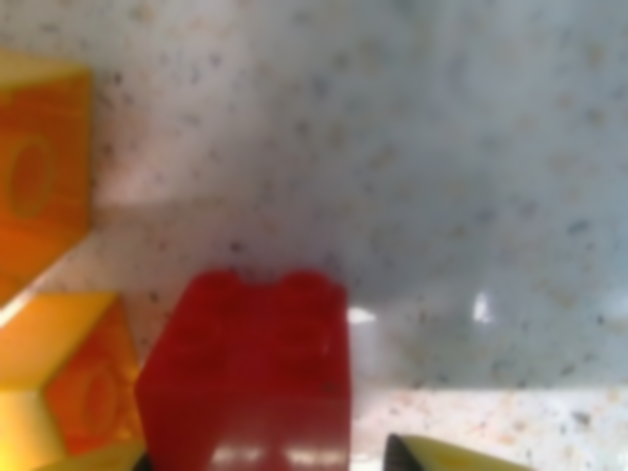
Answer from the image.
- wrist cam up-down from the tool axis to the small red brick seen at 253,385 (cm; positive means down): -2.6
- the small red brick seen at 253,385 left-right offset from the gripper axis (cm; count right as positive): -0.4
